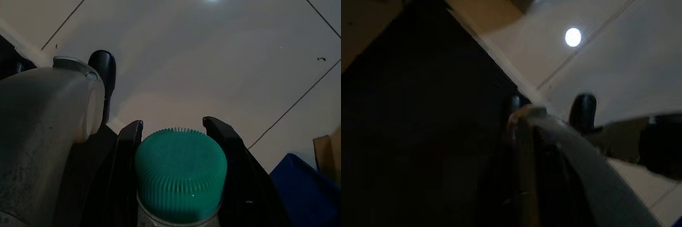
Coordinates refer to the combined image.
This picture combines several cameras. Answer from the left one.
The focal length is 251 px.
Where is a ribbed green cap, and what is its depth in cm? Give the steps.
Position in the image: (181, 174)
Endpoints: (137, 176), (226, 176)
Size in pixels = 226 - 137 = 89 px
True size ≈ 2.5 cm
Distance = focal length · true size / size in pixels = 251 · 2.5 / 89 = 7.1 cm
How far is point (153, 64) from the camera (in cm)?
60.9
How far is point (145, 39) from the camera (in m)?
0.600
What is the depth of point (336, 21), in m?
0.598
